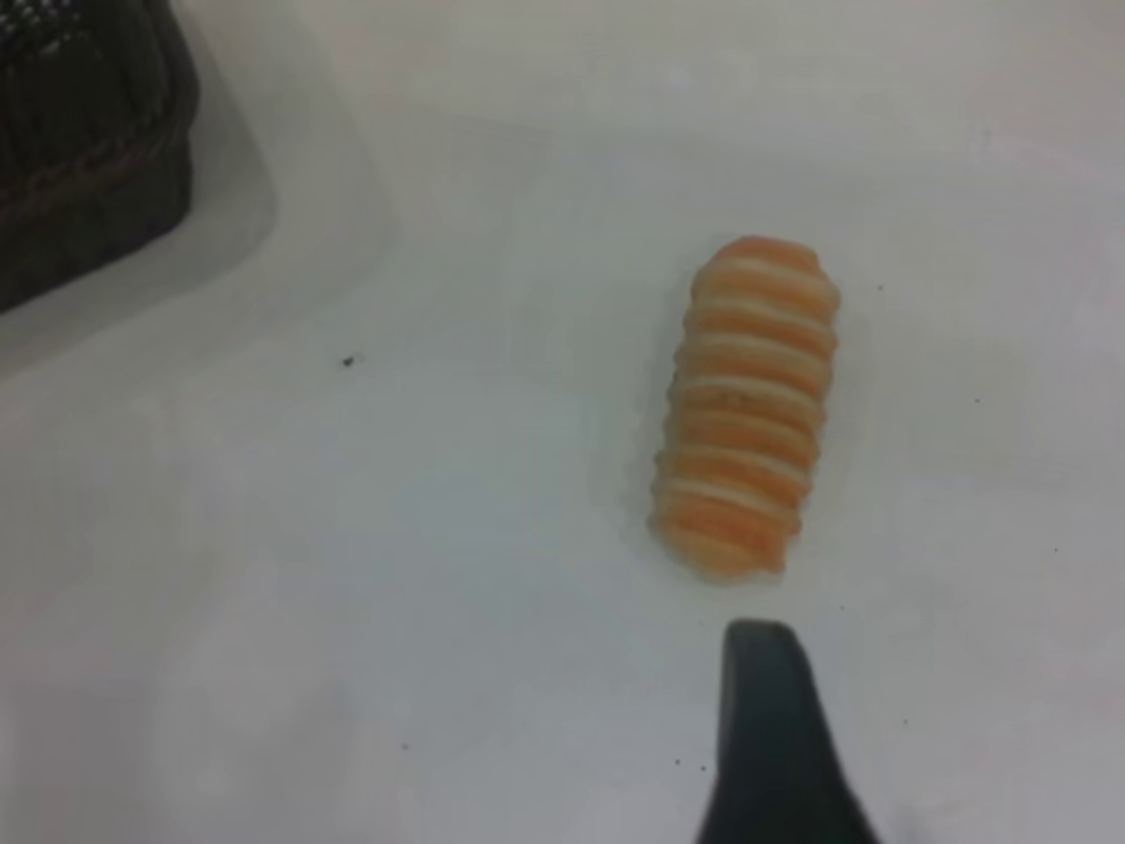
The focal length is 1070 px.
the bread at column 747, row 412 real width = 6.3 cm
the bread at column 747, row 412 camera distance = 42.0 cm
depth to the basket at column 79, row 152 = 46.1 cm
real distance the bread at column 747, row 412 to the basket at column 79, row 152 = 30.3 cm
